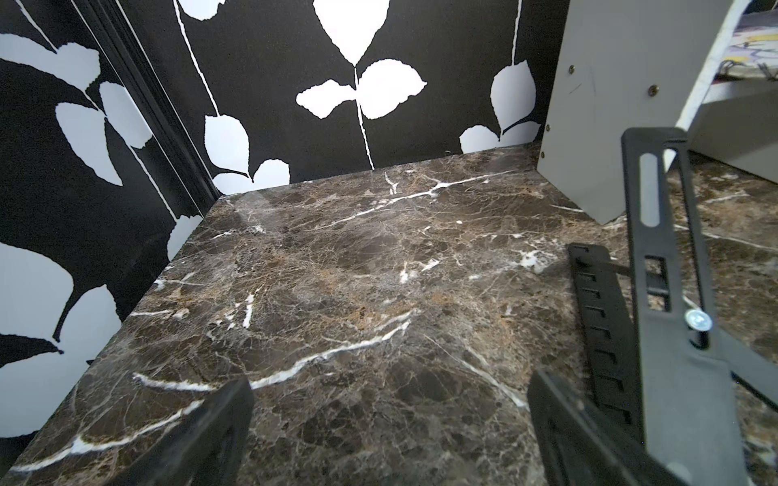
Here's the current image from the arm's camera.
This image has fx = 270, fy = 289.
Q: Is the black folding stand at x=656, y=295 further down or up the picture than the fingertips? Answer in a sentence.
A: In the picture, the black folding stand at x=656, y=295 appears further up.
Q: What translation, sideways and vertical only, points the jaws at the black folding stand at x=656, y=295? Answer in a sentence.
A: The gripper is lined up with the black folding stand at x=656, y=295 once it moves 0.131 metres right and 0.005 metres up.
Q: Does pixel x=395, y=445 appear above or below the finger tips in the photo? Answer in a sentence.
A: In the photo, pixel x=395, y=445 is below the finger tips.
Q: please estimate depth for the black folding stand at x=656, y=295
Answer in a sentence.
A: The black folding stand at x=656, y=295 lies at roughly 0.130 metres from the camera.
